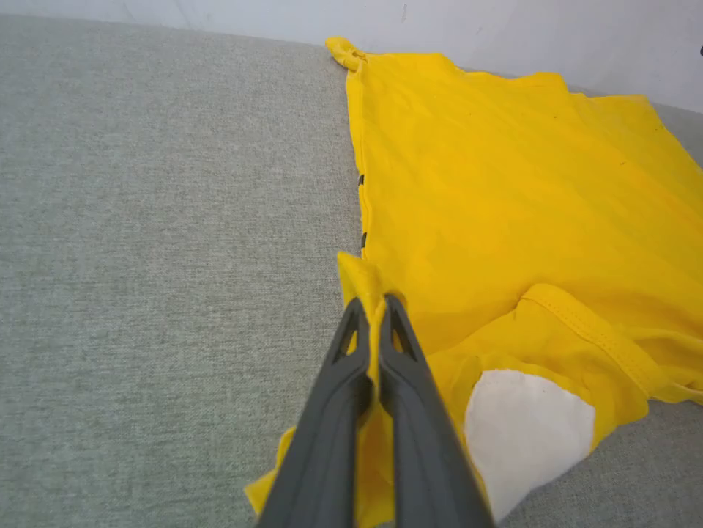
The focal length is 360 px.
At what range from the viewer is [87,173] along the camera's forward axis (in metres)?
0.199

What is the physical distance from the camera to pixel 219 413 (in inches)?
5.79

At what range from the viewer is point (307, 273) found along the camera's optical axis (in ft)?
0.590

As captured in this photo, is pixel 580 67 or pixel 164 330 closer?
pixel 164 330

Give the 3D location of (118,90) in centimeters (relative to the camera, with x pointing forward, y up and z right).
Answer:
(24.6, 11.4, -15.2)

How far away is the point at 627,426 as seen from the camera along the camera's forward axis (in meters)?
0.168

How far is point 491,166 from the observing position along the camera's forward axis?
0.240 meters

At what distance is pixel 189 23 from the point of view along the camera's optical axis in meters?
0.445

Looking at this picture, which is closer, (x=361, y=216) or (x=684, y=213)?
(x=361, y=216)

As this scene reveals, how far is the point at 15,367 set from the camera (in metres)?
0.146

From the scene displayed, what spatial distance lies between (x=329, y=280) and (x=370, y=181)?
6.7cm

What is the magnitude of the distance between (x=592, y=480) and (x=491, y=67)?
1.749 ft

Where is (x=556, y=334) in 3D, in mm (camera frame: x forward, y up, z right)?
(160, -33, 95)

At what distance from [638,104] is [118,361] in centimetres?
50.2

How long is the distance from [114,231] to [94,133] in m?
0.078

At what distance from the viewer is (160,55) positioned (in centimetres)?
28.4
